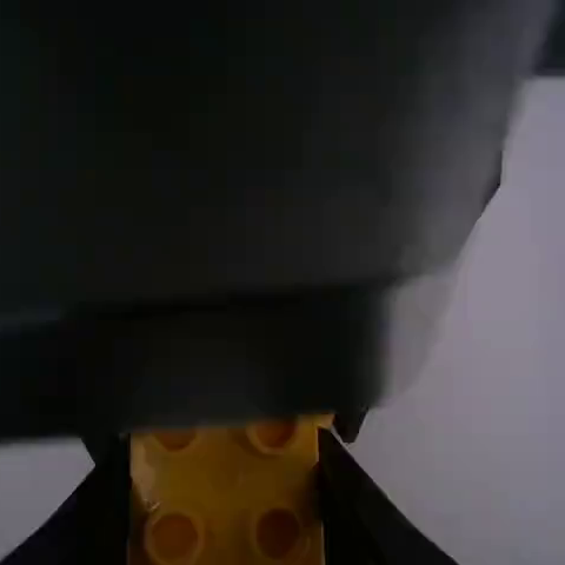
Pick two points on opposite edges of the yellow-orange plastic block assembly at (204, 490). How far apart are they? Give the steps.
Real span ≈ 3.0 cm
Edge pixels: (133, 490), (313, 490)
Apparent span = 313 - 133 = 180 px
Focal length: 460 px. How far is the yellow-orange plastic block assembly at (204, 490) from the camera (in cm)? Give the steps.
Distance = focal length × real span / apparent span = 460 × 3.0 / 180 = 7.7 cm
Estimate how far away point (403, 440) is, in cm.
13.2
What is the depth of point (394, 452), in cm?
13.1
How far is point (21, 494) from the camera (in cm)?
12.6
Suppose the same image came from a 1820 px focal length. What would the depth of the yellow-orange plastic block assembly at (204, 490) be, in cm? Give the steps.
Distance = focal length × real span / apparent span = 1820 × 3.0 / 180 = 30.3 cm
